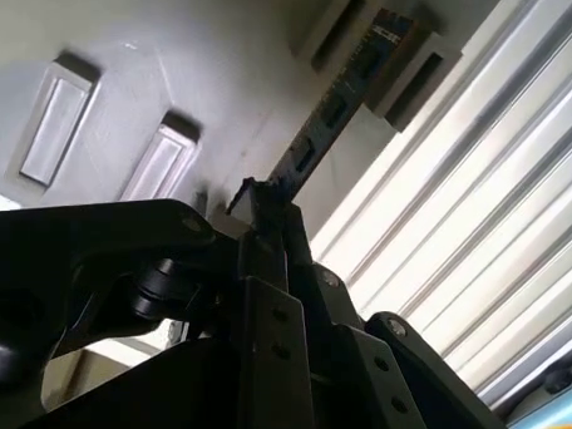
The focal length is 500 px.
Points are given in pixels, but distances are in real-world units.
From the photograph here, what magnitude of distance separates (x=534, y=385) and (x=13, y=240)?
0.322m

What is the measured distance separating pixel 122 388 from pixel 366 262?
203 mm

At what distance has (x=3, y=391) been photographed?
6.4 centimetres

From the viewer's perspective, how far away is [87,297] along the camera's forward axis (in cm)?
8.9

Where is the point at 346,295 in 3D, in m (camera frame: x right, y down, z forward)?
(0.015, 0.020, 0.121)

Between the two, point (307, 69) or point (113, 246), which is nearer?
point (113, 246)

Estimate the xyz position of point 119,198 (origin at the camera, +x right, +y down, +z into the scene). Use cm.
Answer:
(-7.6, -0.7, 22.2)

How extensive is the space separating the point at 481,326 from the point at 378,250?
0.274 feet

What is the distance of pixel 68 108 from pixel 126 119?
0.077 ft

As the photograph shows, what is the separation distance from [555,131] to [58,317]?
23.3 centimetres

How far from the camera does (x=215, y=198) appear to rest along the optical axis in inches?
8.98

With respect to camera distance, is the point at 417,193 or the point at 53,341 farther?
the point at 417,193

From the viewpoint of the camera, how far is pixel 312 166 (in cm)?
15.0

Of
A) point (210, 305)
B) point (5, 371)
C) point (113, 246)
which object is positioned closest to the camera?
point (5, 371)

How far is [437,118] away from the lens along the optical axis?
228mm

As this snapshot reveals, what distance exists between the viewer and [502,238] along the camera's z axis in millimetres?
260

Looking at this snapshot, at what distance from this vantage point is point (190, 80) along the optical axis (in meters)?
0.204

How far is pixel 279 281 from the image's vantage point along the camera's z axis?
0.364ft

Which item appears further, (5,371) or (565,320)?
(565,320)

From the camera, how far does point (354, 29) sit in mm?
182

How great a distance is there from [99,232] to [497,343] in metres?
0.266

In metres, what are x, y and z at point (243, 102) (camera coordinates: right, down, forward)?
(-0.018, -0.047, 0.210)

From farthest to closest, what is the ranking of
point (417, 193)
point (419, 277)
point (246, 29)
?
point (419, 277) > point (417, 193) > point (246, 29)
